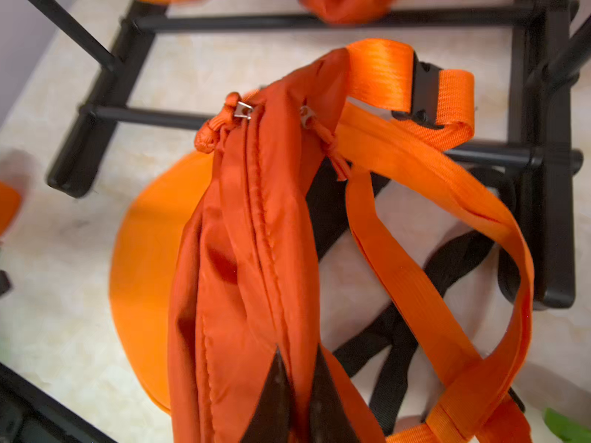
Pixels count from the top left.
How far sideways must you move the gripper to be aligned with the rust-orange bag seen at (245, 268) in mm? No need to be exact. 22 mm left.
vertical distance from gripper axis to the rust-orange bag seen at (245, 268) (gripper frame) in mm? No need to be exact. Shift 27 mm up to line up.
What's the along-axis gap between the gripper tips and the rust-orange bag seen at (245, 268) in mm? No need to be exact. About 15 mm.
